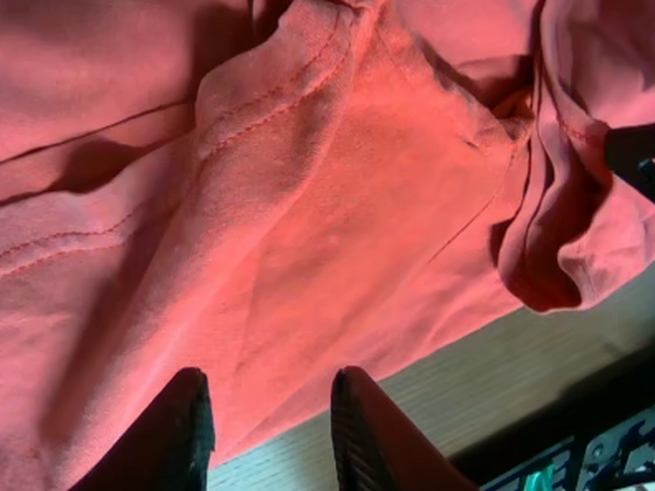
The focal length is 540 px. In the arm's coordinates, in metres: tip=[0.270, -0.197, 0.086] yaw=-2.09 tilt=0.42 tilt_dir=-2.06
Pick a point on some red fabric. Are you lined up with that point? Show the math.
Red fabric: at (105, 179)
Going straight down, the gripper lands at: (179, 244)
Gap right in the picture ≈ -0.014 m
Gap up in the picture ≈ 0.010 m
Picture right, in the arm's axes = (cos(yaw), sin(yaw)) = (cos(-2.09), sin(-2.09)) = (-0.496, -0.868)
Picture up, in the arm's axes = (-sin(yaw), cos(yaw)) = (0.868, -0.496)
Move = gap right × picture right + gap up × picture up = -0.014 × (-0.496, -0.868) + 0.010 × (0.868, -0.496) = (0.016, 0.007) m
New position = tip + move = (0.270, -0.197) + (0.016, 0.007) = (0.286, -0.190) m
Distance to move = √(0.016² + 0.007²) = 0.017 m
Lined up (within 0.02 m)? 0.017 < 0.02, so yes
